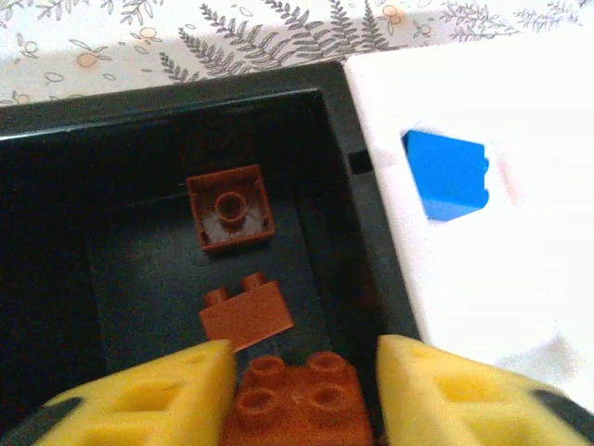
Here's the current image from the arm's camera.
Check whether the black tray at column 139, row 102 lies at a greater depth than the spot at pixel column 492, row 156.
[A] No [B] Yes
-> [A]
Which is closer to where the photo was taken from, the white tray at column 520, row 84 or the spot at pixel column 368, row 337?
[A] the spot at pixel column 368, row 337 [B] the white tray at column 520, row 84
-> [A]
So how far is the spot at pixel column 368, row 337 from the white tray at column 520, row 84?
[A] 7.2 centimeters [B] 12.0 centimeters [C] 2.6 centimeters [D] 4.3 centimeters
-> [B]
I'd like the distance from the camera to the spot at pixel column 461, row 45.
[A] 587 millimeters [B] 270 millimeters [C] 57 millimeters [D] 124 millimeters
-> [D]
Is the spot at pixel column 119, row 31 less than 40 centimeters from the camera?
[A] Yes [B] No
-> [A]
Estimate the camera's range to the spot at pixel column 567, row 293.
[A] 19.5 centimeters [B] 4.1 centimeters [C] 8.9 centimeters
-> [A]
